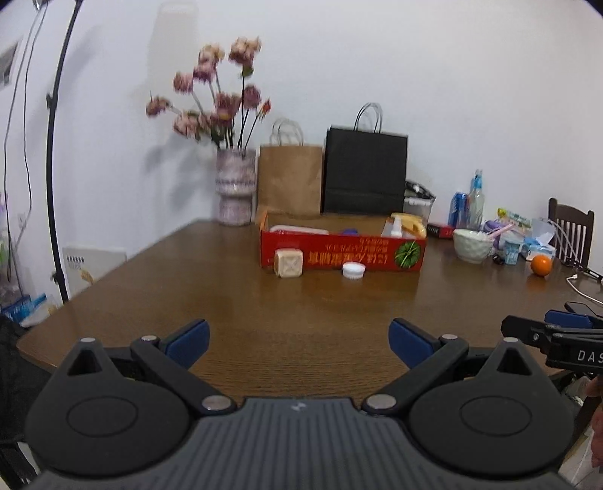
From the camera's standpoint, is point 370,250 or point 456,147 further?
point 456,147

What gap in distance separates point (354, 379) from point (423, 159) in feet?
2.924

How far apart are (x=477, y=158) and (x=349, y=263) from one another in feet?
2.643

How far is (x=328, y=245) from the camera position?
1.670 ft

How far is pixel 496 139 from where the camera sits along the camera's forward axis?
869mm

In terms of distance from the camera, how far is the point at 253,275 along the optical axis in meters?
0.479

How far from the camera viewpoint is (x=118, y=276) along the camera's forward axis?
0.423 metres

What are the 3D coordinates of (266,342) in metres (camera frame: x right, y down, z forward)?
(-0.037, 0.101, 0.298)

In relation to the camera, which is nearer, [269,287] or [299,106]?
[269,287]

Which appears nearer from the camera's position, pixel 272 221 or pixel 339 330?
pixel 339 330

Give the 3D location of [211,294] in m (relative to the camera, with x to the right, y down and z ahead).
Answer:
(-0.131, 0.064, 0.399)

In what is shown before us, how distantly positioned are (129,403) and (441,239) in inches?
38.08

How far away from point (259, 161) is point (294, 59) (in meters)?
0.392

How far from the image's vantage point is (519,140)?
0.861 metres

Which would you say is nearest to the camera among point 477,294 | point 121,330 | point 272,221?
point 121,330

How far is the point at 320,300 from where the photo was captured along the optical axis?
40.5 centimetres

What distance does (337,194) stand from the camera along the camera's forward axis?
2.750 ft

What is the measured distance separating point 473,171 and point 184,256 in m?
1.032

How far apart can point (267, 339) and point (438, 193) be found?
0.899m

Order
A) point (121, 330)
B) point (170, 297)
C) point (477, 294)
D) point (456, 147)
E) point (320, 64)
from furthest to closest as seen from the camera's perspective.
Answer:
point (456, 147) > point (320, 64) > point (477, 294) > point (170, 297) > point (121, 330)

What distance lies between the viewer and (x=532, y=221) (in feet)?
2.501

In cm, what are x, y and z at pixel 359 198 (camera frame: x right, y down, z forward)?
(18.2, -16.0, 83.9)

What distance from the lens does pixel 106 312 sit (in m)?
0.309
